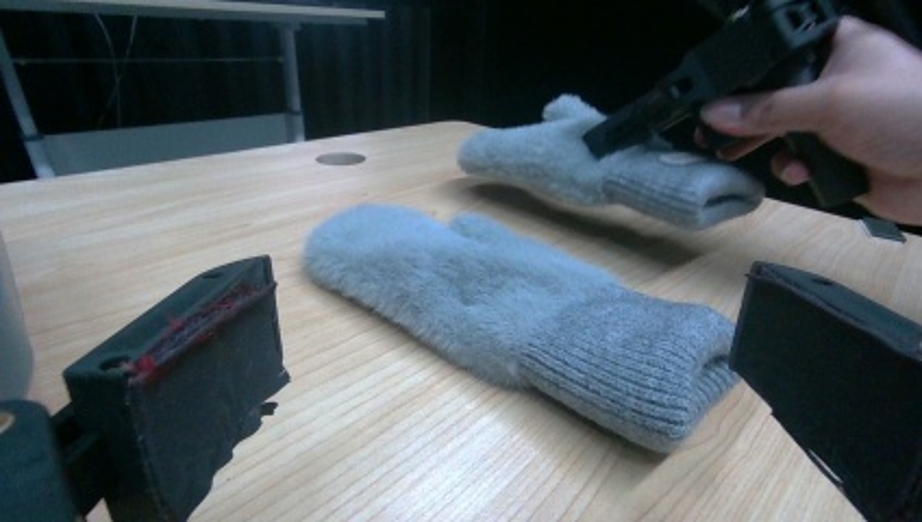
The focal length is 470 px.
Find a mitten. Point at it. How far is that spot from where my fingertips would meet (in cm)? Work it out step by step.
Where the fingertips would meet: at (501, 292), depth ≈ 11.4 cm
Mitten: at (527, 314), depth ≈ 20.0 cm
Forward = object depth - fingertip depth = 20.0 - 11.4 = 8.6 cm
Right of the fingertips ≈ 1.8 cm
Down from the fingertips ≈ 1.5 cm
Distance = √(forward² + right² + down²) = √(8.6² + 1.8² + 1.5²) = 8.9 cm
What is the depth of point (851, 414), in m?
0.07
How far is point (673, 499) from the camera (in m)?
0.15
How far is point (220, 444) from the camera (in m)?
0.07
